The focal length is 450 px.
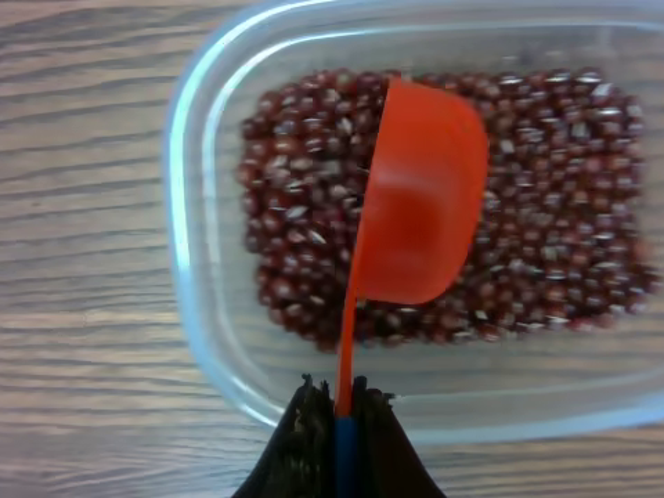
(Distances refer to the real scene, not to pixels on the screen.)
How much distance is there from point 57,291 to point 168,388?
61 millimetres

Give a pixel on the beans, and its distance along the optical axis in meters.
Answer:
[565, 235], 0.155 meters

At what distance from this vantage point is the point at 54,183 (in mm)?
184

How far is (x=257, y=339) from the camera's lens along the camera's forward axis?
19.2 cm

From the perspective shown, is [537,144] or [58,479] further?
[58,479]

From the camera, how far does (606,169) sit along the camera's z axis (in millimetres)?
148

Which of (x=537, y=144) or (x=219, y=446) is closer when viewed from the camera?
(x=537, y=144)

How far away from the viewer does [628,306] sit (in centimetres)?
14.6

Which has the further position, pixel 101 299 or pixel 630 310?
pixel 101 299

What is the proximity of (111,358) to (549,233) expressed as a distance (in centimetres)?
18.4

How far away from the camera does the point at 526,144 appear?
0.155m

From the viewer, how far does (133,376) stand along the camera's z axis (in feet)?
0.643

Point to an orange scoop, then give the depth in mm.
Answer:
(415,195), 102 mm

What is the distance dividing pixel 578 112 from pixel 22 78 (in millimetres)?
207

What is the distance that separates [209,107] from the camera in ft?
0.583

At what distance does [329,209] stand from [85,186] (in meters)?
0.105

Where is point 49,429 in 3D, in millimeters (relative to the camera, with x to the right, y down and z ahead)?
(-123, 79, 200)

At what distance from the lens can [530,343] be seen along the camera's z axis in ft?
0.624

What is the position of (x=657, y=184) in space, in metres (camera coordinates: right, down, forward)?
(0.136, -0.027, 0.179)
